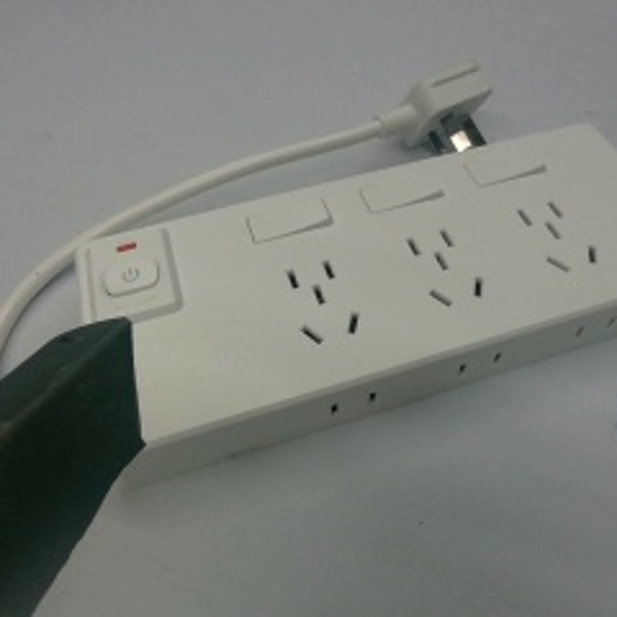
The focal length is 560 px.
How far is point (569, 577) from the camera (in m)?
0.155
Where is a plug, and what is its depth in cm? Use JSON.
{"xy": [446, 96], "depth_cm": 23.3}
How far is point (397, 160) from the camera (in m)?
0.259
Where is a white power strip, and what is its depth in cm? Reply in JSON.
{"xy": [325, 302], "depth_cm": 18.3}
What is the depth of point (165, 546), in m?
0.162
